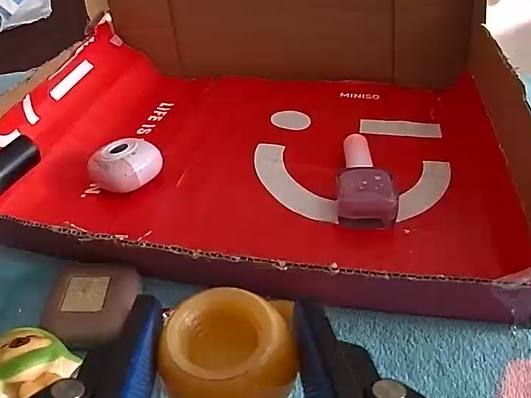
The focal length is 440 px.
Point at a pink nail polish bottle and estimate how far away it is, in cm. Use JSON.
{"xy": [367, 197], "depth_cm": 23.6}
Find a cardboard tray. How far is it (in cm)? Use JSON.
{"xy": [303, 11], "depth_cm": 36.8}
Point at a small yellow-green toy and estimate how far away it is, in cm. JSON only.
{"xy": [25, 361], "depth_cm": 16.2}
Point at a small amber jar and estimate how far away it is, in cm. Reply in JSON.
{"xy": [226, 364], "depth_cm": 10.2}
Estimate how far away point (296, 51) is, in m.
0.395
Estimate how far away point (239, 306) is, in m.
0.107
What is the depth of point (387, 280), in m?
0.167
